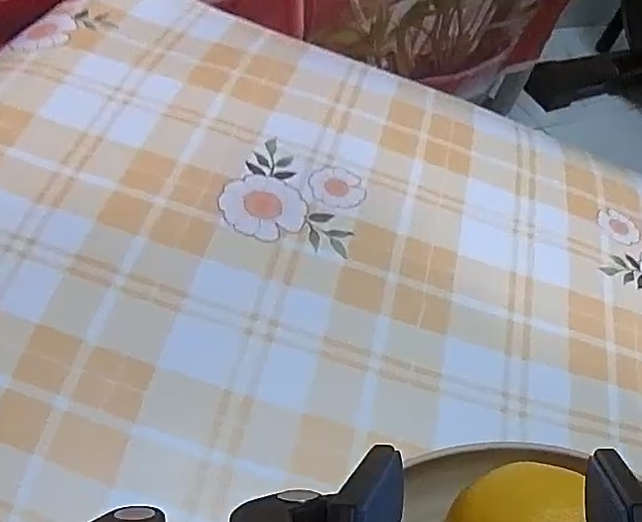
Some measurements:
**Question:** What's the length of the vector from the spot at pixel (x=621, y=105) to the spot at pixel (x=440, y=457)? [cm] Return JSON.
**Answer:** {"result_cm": 135.2}

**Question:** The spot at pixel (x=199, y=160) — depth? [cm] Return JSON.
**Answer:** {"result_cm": 33.9}

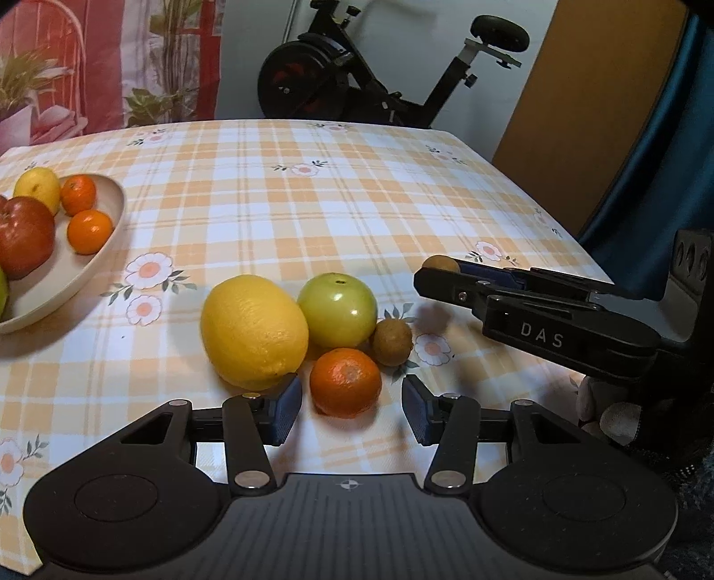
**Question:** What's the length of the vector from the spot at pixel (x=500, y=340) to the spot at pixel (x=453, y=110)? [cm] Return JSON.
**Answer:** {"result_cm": 143.5}

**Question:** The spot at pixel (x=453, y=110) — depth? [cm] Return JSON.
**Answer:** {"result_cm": 123.1}

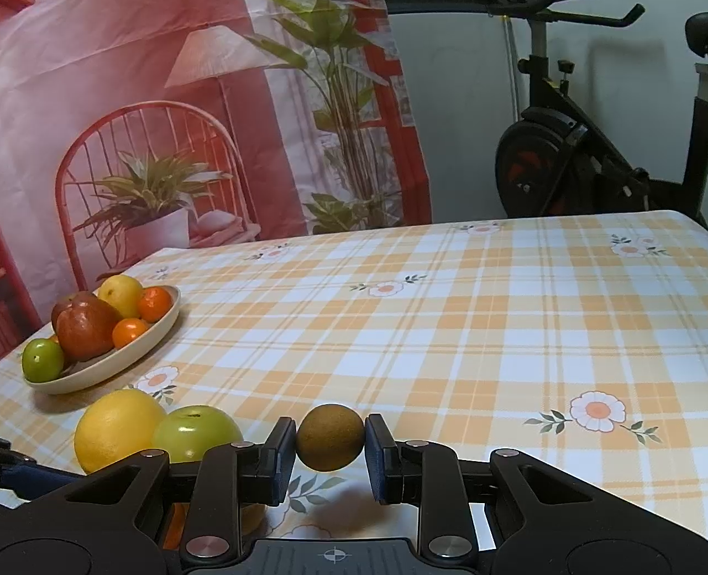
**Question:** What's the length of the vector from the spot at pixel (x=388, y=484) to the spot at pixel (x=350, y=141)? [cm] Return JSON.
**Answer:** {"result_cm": 99.5}

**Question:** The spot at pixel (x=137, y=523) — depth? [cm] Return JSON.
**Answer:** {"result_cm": 5.5}

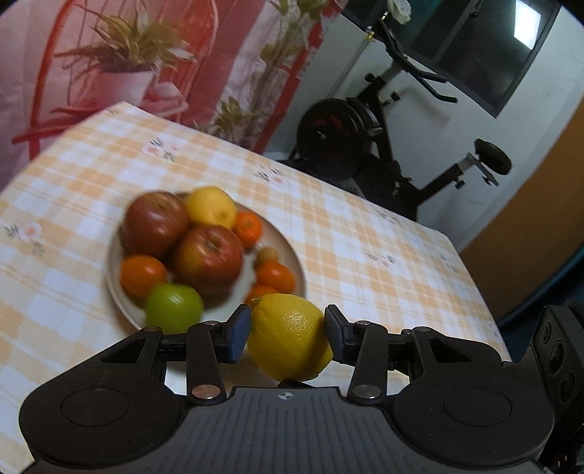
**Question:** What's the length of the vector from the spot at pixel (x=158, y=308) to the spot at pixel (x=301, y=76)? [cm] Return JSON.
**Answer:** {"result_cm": 103.3}

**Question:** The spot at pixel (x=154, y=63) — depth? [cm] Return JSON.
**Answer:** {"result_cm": 44.9}

